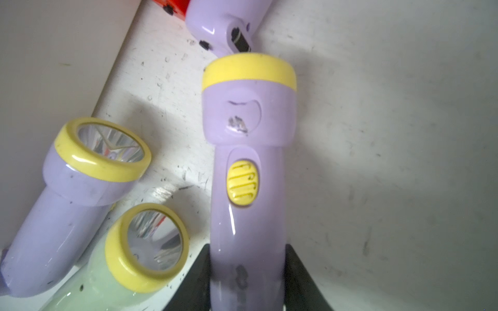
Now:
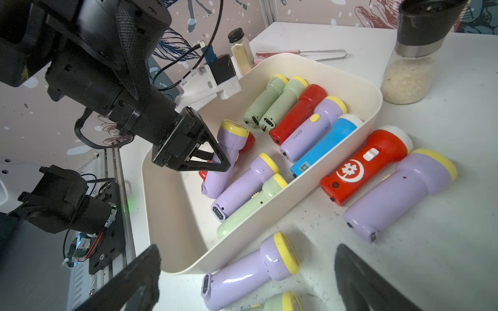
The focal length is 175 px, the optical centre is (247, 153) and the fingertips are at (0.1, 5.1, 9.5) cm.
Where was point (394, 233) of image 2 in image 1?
[280, 30]
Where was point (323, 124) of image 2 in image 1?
out of view
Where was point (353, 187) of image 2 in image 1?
out of view
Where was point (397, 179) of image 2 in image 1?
out of view
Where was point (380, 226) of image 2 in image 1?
[248, 14]
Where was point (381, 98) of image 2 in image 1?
out of view
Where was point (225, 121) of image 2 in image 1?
out of view
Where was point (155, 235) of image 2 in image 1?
out of view
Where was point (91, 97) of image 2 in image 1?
out of view
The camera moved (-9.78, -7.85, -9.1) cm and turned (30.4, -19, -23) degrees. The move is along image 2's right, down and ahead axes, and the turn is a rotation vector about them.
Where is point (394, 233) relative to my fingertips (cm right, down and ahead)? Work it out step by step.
In image 1: (280, 30)
Lens distortion: small, but non-square pixels can throw off triangulation
Depth ≈ 20.4 cm
Right of the camera ≈ 17.2 cm
Down from the camera ≈ 8.7 cm
Offset = (right, down, depth) − fingertips = (17.2, 8.7, 20.4) − (0.1, 5.1, 9.5) = (17.1, 3.6, 10.9) cm
Is that point where the fingertips would close? no
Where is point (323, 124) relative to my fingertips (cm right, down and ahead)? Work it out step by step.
In image 1: out of view, so can't triangulate
Depth ≈ 28.0 cm
Right of the camera ≈ 12.2 cm
Down from the camera ≈ -4.4 cm
Offset = (right, down, depth) − fingertips = (12.2, -4.4, 28.0) − (0.1, 5.1, 9.5) = (12.1, -9.5, 18.5) cm
Is that point where the fingertips would close? no
